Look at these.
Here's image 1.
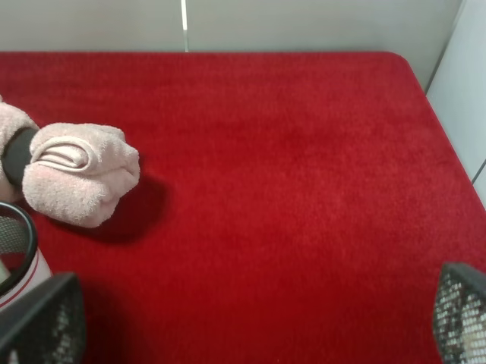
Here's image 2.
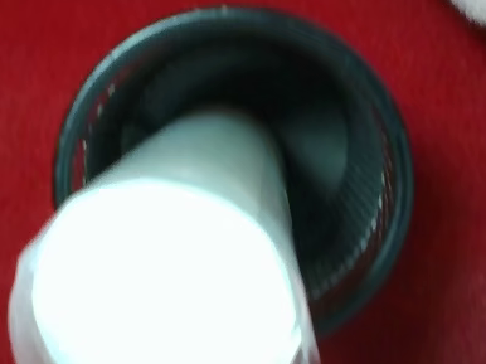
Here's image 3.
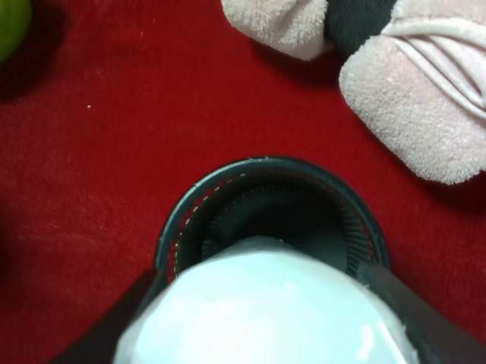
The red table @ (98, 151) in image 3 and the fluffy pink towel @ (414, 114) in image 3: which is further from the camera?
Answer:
The red table.
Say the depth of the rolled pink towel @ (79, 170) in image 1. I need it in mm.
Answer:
395 mm.
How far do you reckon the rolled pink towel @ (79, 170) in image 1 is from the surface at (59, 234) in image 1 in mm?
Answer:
79 mm.
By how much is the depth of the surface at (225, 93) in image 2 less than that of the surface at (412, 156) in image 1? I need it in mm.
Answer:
255 mm.
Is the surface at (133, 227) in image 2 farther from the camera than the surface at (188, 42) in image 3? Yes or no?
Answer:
No.
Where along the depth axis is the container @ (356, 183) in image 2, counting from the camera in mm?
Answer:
236 mm.
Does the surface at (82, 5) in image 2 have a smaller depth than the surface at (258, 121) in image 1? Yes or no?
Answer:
Yes.
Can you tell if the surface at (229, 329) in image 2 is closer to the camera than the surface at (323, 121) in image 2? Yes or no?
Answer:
Yes.
